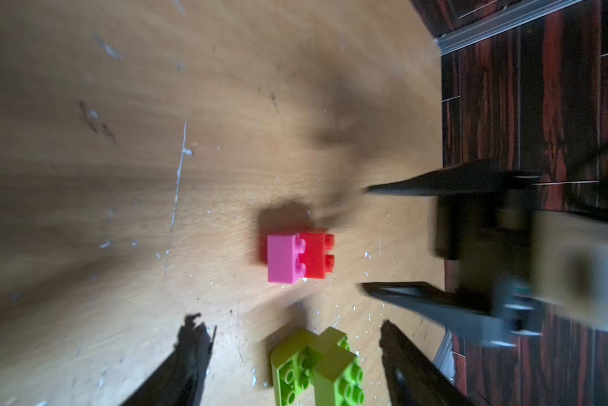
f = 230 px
Would you say the lime green lego brick @ [338, 371] is less than 5 centimetres from the gripper's fingertips?

No.

how far r the fingers from the pink studded plastic brick @ [286, 268]
(Unit: cm) Leave out the unit.

6.9

